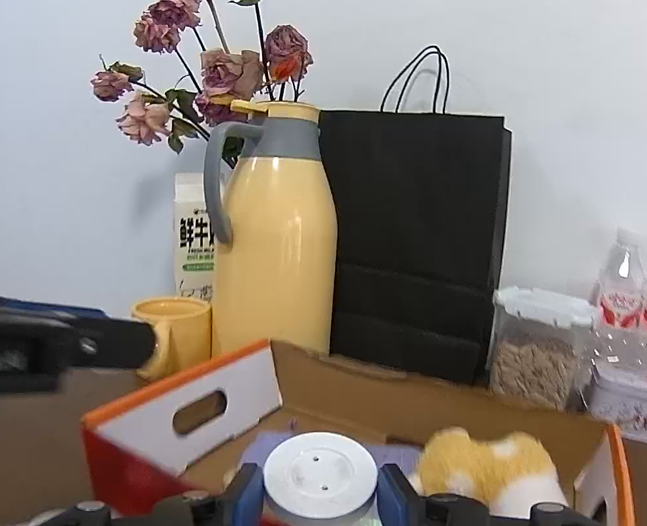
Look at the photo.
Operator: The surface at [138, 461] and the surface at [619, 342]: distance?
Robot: about 21.6 inches
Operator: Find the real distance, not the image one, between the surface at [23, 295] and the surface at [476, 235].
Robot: about 48.3 inches
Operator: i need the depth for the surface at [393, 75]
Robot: about 26.8 inches
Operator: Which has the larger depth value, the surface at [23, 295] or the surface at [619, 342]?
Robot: the surface at [23, 295]
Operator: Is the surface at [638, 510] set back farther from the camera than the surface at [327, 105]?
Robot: no
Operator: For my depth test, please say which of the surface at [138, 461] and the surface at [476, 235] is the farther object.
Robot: the surface at [476, 235]
